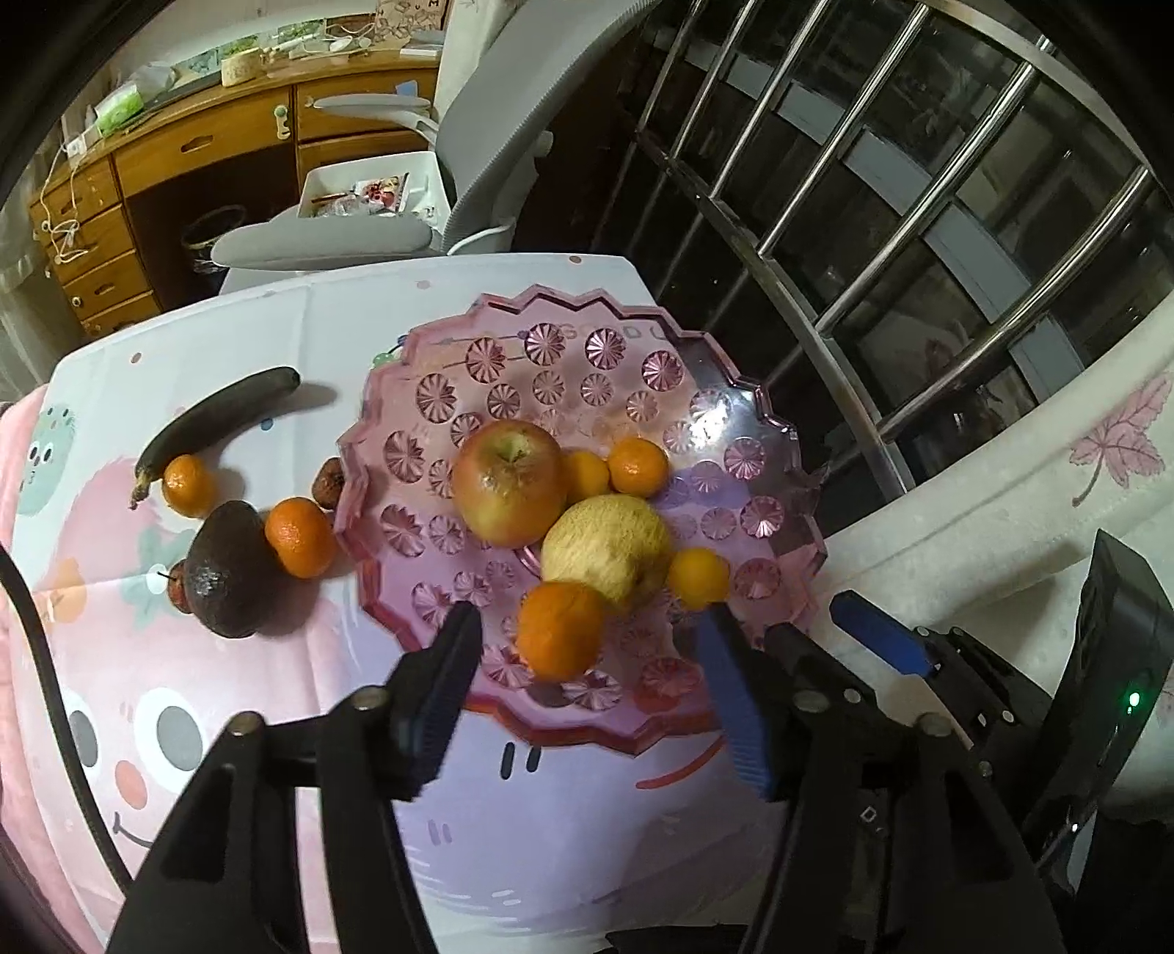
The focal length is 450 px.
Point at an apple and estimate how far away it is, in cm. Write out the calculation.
Location: (507, 472)
Opposite edges: (509, 420), (509, 547)
Apparent size = 547 - 420 = 127 px
Physical size ≈ 6.8 cm
Depth = focal length * physical size / apparent size = 450 * 6.8 / 127 = 24.1 cm
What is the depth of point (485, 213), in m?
0.460
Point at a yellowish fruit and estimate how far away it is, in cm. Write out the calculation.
Location: (613, 544)
Opposite edges: (554, 524), (667, 569)
Apparent size = sqrt((667 - 554)^2 + (569 - 524)^2) = 122 px
Physical size ≈ 6.4 cm
Depth = focal length * physical size / apparent size = 450 * 6.4 / 122 = 23.6 cm
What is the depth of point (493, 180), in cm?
40.5
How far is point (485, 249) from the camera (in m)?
0.489
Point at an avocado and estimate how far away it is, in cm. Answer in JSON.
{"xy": [234, 577], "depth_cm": 17.6}
